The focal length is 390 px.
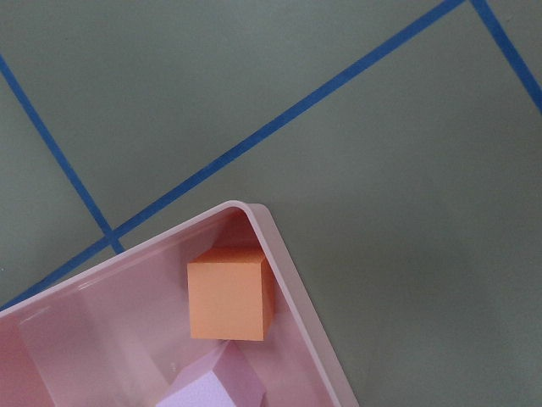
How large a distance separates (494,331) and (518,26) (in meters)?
0.27

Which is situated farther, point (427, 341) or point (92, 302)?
point (92, 302)

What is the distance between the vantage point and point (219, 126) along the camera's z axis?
38.0cm

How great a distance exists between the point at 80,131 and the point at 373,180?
0.30 metres

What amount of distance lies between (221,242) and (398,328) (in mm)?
187

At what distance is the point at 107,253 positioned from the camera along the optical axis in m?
0.41

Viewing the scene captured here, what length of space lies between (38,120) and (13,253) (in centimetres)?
14.8

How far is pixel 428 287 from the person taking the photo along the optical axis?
1.184 feet

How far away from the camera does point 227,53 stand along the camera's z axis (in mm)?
373

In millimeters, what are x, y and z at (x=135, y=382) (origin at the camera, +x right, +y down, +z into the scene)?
(-146, 194, 418)

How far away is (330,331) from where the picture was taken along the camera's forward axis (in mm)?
379

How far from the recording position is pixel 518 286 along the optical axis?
0.35 meters

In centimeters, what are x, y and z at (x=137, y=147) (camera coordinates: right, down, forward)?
(-13.5, -5.6, 39.5)

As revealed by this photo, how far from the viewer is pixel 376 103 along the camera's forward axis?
0.35 meters

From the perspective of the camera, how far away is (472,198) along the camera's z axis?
348 mm

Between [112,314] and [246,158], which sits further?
[112,314]

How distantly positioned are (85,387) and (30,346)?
0.08 metres

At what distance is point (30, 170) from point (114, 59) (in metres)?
0.15

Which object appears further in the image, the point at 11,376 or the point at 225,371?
the point at 11,376

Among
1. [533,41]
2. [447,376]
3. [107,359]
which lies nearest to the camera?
[533,41]

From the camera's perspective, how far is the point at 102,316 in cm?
41.7

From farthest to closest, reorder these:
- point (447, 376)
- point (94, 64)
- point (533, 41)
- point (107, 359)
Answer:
point (107, 359) > point (94, 64) > point (447, 376) > point (533, 41)

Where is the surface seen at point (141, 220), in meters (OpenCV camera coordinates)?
(-0.134, 0.018, 0.401)
